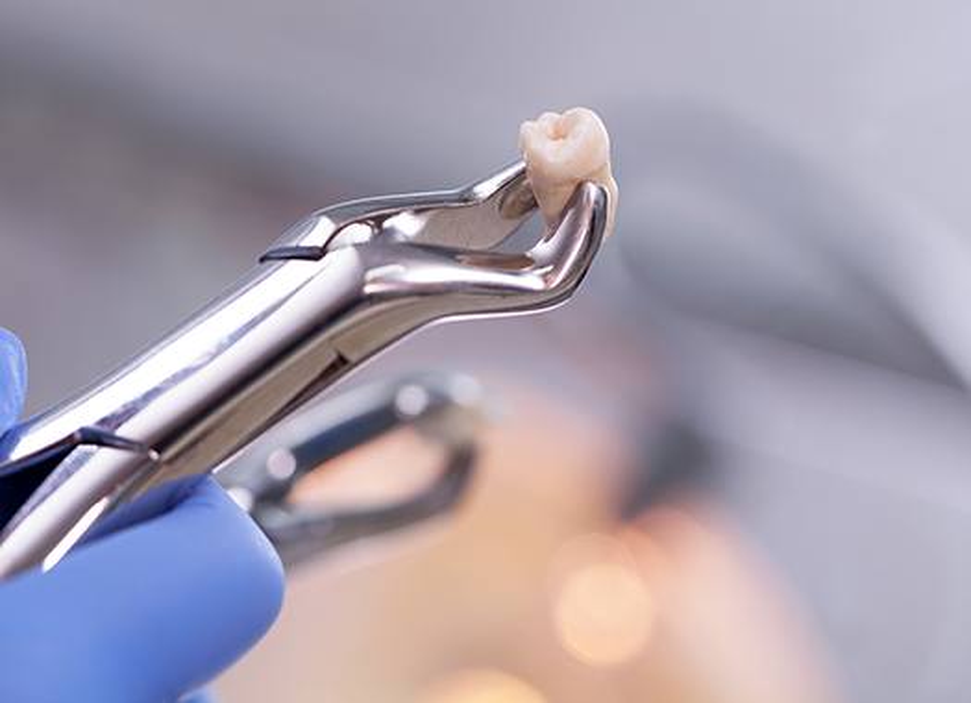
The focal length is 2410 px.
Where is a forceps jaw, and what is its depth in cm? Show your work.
Pixel: (472, 278)
Edges: (335, 333), (603, 234)
Size in the image = sqrt((603 - 335)**2 + (333 - 234)**2) = 286 px
Actual size ~ 3.6 cm
Depth = focal length * actual size / size in the image = 2410 * 3.6 / 286 = 30.3 cm
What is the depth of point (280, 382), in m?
0.302
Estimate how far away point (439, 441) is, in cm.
44.8
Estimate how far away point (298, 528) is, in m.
0.429
